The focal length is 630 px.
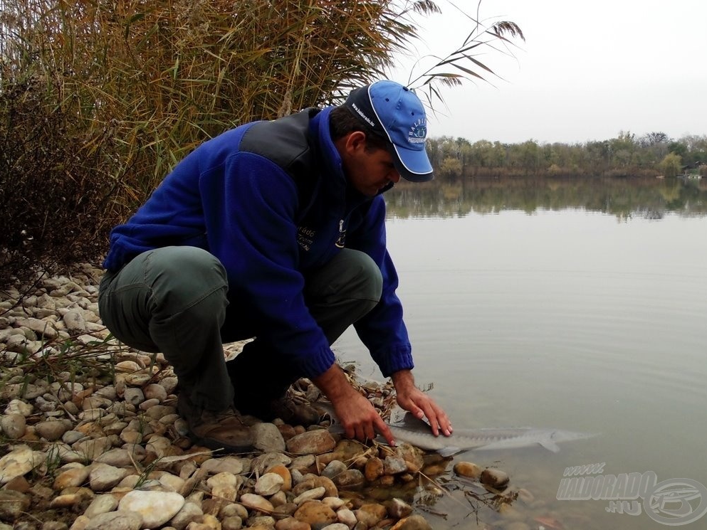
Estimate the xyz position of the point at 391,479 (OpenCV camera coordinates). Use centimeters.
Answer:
(13, 75, 221)

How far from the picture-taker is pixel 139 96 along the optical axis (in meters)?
4.34

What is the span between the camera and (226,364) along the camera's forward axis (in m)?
2.26

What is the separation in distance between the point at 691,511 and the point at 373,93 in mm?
1763

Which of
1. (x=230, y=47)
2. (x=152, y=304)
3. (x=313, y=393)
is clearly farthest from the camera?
(x=230, y=47)

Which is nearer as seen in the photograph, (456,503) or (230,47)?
(456,503)

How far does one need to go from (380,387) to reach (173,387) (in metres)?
1.16

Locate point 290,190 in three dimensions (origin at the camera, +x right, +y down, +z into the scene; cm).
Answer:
(-20, -24, 202)

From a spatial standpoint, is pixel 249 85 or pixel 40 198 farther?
pixel 249 85

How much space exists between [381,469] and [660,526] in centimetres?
92

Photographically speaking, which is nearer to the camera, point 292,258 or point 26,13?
point 292,258

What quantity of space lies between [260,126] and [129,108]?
2.62 meters

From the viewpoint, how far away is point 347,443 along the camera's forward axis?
2346 mm

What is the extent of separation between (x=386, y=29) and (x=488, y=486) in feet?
11.6

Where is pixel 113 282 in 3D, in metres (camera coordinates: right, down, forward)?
(-0.80, 0.06, 2.10)

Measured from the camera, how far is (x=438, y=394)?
3.24 m

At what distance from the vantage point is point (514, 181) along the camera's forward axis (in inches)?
1554

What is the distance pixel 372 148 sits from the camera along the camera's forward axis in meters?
2.08

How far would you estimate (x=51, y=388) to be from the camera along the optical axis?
2.44 metres

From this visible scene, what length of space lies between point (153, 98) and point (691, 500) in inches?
152

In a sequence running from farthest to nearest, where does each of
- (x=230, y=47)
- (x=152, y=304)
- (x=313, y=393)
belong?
(x=230, y=47)
(x=313, y=393)
(x=152, y=304)

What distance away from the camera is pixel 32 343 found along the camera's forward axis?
2.84m

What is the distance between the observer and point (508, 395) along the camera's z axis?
321 cm
